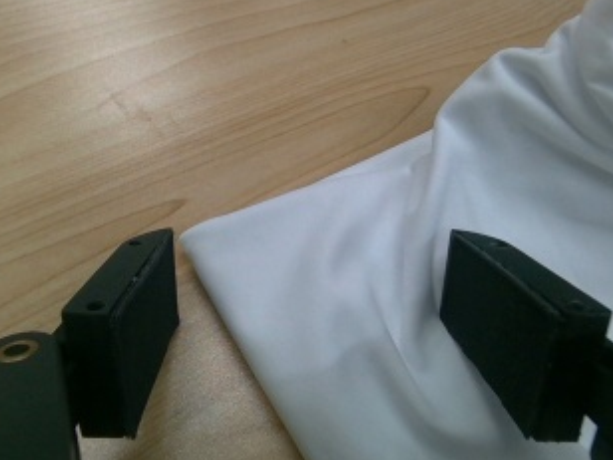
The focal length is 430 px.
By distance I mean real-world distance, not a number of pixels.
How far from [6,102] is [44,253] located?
0.199 feet

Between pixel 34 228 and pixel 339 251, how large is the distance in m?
0.08

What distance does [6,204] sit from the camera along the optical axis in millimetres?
112

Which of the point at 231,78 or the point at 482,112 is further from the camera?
the point at 231,78

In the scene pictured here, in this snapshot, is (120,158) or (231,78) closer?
(120,158)

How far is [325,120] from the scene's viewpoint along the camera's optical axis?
0.477 ft

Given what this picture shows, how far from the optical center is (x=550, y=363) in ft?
0.23

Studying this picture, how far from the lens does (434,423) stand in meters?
0.08

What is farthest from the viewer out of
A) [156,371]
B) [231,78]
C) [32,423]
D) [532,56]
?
[231,78]

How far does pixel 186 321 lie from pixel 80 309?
0.04m

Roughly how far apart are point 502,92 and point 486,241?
0.06 meters

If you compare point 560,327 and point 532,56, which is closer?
point 560,327

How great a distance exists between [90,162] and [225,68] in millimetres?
59

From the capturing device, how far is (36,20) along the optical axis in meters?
0.15

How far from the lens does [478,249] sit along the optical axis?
0.09 m

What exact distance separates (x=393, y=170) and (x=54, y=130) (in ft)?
0.34

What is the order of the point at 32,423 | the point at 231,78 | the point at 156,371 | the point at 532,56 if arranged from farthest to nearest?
the point at 231,78
the point at 532,56
the point at 156,371
the point at 32,423

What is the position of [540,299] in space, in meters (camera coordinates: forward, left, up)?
(0.071, -0.037, -0.011)

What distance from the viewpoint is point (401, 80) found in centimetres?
16.2

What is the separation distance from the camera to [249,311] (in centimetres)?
8.8

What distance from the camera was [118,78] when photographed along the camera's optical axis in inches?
5.63

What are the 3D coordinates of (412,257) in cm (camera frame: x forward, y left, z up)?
(10.0, -2.4, -0.6)

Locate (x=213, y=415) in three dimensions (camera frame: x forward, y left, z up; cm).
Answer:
(9.2, 2.0, -4.0)
